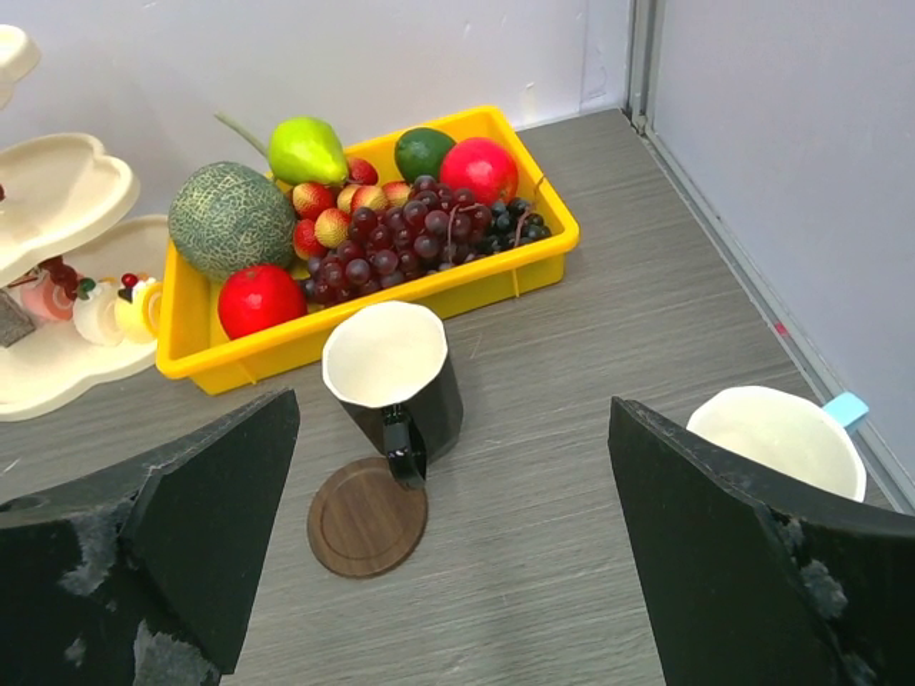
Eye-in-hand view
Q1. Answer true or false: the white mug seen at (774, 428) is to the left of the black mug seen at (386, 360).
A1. False.

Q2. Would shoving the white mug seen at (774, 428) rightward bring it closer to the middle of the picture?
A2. No.

